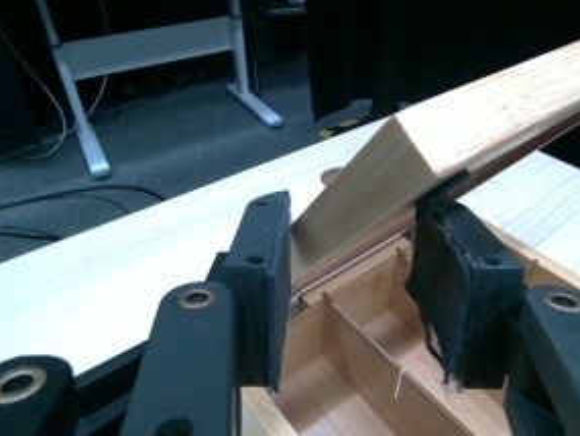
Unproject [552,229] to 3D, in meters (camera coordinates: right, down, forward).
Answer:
(0.272, 0.012, 0.441)

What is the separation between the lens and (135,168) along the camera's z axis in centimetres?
175.8

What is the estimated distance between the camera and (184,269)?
0.42 metres

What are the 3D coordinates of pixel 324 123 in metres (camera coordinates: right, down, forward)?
(0.161, -0.435, 2.016)

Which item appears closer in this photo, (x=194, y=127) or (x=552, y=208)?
(x=552, y=208)

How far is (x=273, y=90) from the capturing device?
2.32 m

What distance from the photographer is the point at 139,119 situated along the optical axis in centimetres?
209.7

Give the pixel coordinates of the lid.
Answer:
(536,94)

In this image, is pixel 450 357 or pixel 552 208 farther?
pixel 552 208

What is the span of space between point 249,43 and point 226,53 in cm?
41.8

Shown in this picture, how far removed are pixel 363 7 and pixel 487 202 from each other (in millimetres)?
1317

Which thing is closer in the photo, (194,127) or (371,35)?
(371,35)

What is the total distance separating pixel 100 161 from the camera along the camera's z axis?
169.6 cm

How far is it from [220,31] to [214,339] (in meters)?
2.16

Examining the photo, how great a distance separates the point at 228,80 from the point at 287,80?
0.33 meters

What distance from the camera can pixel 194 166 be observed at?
69.45 inches

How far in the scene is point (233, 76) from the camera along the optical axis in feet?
8.25

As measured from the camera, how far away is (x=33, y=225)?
1.50m
